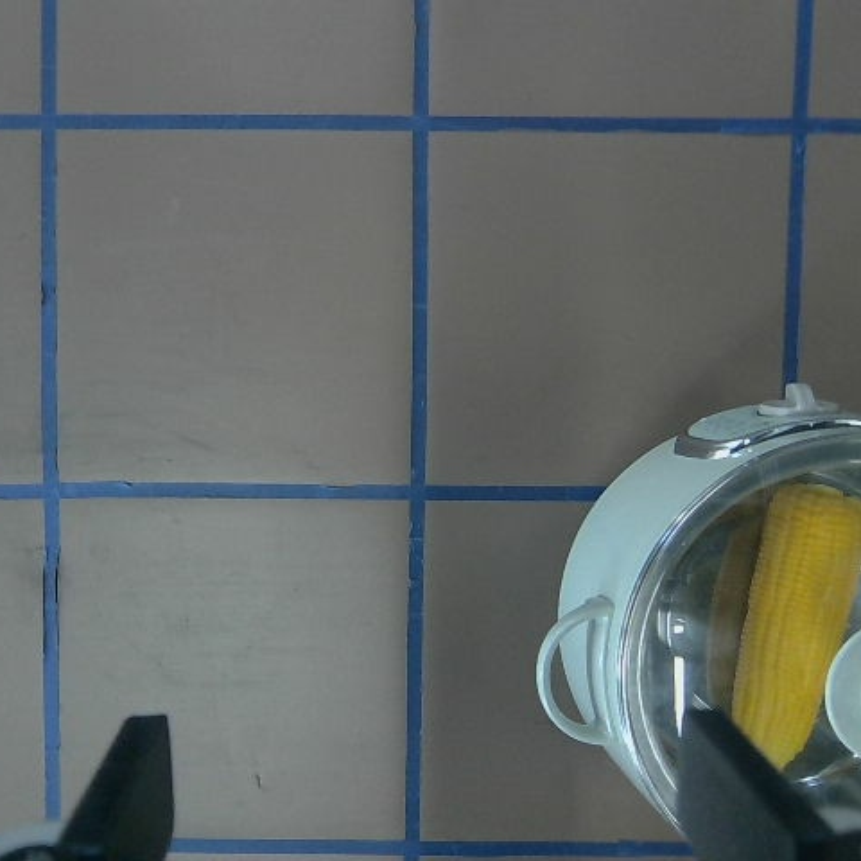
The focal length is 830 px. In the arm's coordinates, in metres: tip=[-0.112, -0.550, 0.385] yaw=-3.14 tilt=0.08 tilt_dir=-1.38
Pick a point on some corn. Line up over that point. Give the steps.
Corn: at (811, 551)
Going straight down, the gripper lands at: (380, 503)
Gap right in the image ≈ 0.231 m
Gap up in the image ≈ -0.015 m
Image right, in the arm's axes = (cos(yaw), sin(yaw)) = (cos(-3.14), sin(-3.14)) = (-1.000, -0.002)
Image up, in the arm's axes = (-sin(yaw), cos(yaw)) = (0.002, -1.000)
Move = gap right * image right + gap up * image up = 0.231 * (-1.000, -0.002) + (-0.015) * (0.002, -1.000) = (-0.231, 0.015) m
Goal = tip + move = (-0.112, -0.550) + (-0.231, 0.015) = (-0.343, -0.535) m
Distance to move = sqrt((-0.231)^2 + 0.015^2) = 0.231 m
Already lined up (within 0.02 m)? 0.231 >= 0.02, so no
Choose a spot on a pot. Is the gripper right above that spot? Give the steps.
Pot: at (657, 596)
Going straight down, the gripper lands at: (380, 503)
Gap right in the image ≈ 0.136 m
Gap up in the image ≈ -0.031 m
Image right, in the arm's axes = (cos(yaw), sin(yaw)) = (cos(-3.14), sin(-3.14)) = (-1.000, -0.002)
Image up, in the arm's axes = (-sin(yaw), cos(yaw)) = (0.002, -1.000)
Move = gap right * image right + gap up * image up = 0.136 * (-1.000, -0.002) + (-0.031) * (0.002, -1.000) = (-0.136, 0.031) m
Goal = tip + move = (-0.112, -0.550) + (-0.136, 0.031) = (-0.248, -0.519) m
Distance to move = sqrt((-0.136)^2 + 0.031^2) = 0.139 m
Lined up (within 0.02 m)? 0.139 >= 0.02, so no
